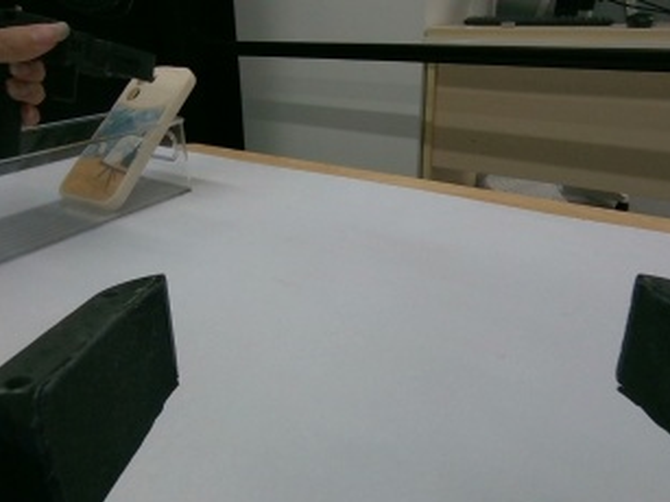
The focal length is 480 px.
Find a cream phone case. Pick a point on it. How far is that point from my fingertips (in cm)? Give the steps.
Where the fingertips would meet: pixel (390, 289), depth ≈ 11.2 cm
Cream phone case: pixel (101, 180), depth ≈ 43.9 cm
Ahead = object depth - fingertip depth = 43.9 - 11.2 = 32.7 cm
Right of the fingertips ≈ -24.2 cm
Down from the fingertips ≈ -8.2 cm
Distance = √(ahead² + right² + down²) = √(32.7² + (-24.2)² + (-8.2)²) = 41.5 cm
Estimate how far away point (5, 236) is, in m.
0.388
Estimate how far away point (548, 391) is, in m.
0.227
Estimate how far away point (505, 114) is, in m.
1.411
